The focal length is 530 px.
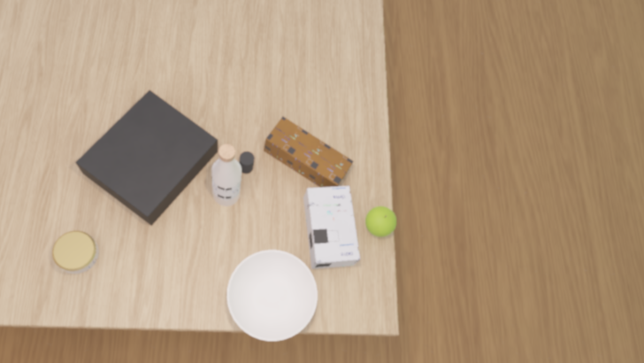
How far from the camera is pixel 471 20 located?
2303 mm

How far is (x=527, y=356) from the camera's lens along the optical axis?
180.4 cm

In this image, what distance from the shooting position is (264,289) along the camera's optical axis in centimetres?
112.0

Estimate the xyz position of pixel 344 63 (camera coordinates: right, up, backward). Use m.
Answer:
(0.058, 0.305, -1.371)

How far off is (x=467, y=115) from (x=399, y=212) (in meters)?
0.52

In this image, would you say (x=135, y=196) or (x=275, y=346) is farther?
(x=275, y=346)

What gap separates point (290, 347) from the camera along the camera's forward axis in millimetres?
1676

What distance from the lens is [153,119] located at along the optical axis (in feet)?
3.77

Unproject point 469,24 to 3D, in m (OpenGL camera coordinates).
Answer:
(0.631, 0.672, -2.293)

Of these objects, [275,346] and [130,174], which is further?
[275,346]

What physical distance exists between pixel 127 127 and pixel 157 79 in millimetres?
183

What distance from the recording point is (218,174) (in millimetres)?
1036

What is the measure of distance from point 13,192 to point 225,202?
45.0cm

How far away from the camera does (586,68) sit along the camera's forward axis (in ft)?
7.60

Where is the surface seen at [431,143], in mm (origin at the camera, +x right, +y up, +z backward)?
(420, 144, -2044)

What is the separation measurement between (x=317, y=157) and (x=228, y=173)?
0.781ft

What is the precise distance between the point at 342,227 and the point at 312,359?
71.8 centimetres

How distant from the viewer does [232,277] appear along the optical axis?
3.505ft

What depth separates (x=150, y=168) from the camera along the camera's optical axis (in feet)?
3.63

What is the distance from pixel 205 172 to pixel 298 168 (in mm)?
213
